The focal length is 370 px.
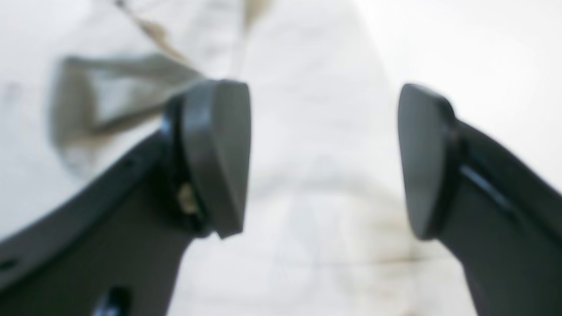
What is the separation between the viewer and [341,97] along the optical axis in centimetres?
18.4

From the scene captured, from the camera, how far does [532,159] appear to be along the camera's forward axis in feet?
0.541

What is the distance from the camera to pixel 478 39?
6.87 inches

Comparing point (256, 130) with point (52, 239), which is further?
point (256, 130)

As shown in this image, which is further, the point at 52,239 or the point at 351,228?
the point at 351,228

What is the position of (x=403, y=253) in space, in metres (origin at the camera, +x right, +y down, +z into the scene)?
(0.058, 0.045, 0.172)

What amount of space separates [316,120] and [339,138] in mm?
15

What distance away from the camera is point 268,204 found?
18.6cm

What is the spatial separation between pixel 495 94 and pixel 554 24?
0.048m

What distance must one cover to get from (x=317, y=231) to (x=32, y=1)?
201 millimetres

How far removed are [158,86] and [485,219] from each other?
159 millimetres

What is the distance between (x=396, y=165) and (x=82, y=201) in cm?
13.9

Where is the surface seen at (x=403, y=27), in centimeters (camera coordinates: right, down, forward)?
(6.3, -6.7, 18.2)

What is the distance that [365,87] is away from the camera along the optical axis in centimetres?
18.2

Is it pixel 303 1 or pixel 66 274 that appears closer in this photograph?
pixel 66 274

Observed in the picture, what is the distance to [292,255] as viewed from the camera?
0.596 ft

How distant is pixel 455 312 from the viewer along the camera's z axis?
0.166 meters

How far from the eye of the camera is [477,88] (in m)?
0.172

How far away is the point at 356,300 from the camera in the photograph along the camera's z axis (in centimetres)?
17.4

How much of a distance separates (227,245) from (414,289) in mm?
91

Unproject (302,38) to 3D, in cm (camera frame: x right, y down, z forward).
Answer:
(1.2, -6.2, 19.0)
